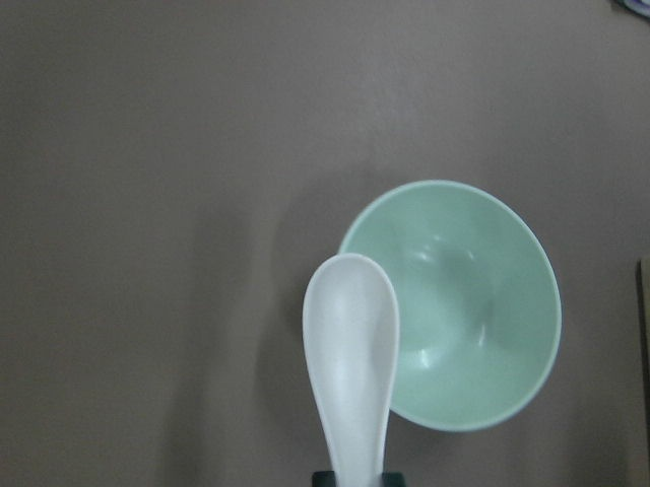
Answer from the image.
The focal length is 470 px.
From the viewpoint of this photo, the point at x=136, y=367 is 24.7 centimeters away.
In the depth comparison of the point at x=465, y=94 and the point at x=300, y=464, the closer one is the point at x=300, y=464.
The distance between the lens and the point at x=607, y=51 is 41.3 centimeters.
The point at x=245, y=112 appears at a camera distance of 30.2 centimeters.
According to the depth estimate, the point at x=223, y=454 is 24.9 centimeters from the camera.
